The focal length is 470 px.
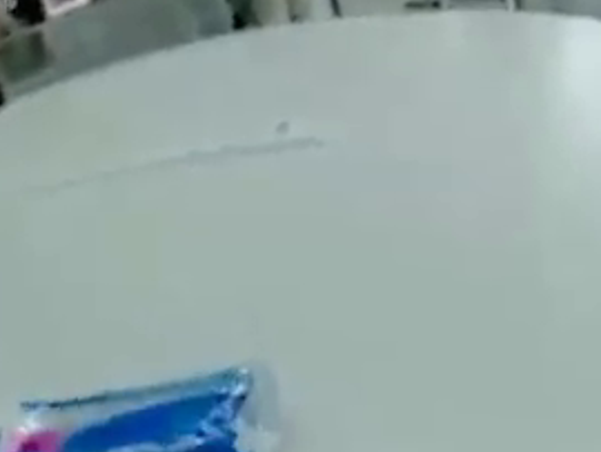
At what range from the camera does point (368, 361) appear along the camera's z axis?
7.44 inches

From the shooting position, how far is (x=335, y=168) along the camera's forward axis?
33.3cm

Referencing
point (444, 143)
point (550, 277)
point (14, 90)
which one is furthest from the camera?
point (14, 90)

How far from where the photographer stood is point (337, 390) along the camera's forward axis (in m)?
0.178

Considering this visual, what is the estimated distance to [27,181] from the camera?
447mm

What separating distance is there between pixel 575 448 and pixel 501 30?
2.305ft

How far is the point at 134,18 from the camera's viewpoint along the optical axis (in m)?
0.966

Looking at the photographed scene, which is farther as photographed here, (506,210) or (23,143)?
(23,143)

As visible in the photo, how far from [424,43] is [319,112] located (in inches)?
11.18

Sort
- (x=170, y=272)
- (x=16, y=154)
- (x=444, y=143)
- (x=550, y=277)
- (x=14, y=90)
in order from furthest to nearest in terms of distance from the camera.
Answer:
(x=14, y=90) → (x=16, y=154) → (x=444, y=143) → (x=170, y=272) → (x=550, y=277)

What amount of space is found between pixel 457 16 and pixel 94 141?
651 millimetres

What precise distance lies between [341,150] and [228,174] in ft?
0.284

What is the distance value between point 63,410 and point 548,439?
0.207 m

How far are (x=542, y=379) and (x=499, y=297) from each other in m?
0.050

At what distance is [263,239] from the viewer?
0.273m

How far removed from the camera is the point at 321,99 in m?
0.459

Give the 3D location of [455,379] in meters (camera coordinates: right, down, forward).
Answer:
(0.063, 0.058, 0.175)

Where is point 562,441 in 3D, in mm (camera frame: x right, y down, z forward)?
(101, 72, 143)

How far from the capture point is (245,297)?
234 mm

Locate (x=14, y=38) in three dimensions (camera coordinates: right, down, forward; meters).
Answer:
(-1.707, -1.298, 2.451)

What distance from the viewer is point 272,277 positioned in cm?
24.4

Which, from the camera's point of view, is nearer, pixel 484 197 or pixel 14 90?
pixel 484 197
